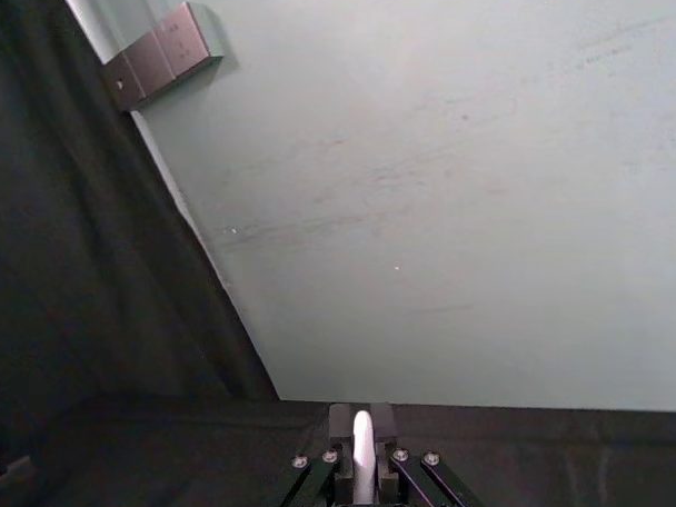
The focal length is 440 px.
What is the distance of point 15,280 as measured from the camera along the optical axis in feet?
2.539

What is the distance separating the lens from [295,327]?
0.951m

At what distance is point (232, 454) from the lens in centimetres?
51.4

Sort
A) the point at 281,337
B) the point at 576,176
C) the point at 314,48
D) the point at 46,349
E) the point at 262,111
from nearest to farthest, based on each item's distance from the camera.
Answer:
the point at 576,176
the point at 314,48
the point at 262,111
the point at 46,349
the point at 281,337

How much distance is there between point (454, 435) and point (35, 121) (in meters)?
0.871

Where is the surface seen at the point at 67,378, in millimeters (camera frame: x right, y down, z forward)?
(-525, 243, 833)

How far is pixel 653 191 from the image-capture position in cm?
56.6

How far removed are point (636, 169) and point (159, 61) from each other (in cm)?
76.1

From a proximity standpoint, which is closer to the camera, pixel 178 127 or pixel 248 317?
pixel 178 127

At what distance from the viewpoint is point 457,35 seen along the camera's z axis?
1.920ft

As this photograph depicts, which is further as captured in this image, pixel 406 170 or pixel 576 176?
pixel 406 170

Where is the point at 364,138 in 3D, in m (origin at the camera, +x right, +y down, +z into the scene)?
(0.042, -0.185, 0.703)

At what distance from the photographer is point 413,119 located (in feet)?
2.157

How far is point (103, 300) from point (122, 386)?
0.184m

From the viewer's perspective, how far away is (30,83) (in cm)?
78.5

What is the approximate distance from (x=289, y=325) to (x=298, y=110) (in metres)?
0.456

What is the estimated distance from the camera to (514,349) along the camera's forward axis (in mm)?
749

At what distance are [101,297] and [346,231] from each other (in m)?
0.511

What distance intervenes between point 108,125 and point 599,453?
36.36 inches

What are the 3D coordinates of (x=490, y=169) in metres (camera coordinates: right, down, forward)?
(0.223, -0.122, 0.640)

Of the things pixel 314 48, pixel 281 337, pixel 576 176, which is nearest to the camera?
pixel 576 176

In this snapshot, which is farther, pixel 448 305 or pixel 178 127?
pixel 178 127

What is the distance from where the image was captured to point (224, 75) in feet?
2.502
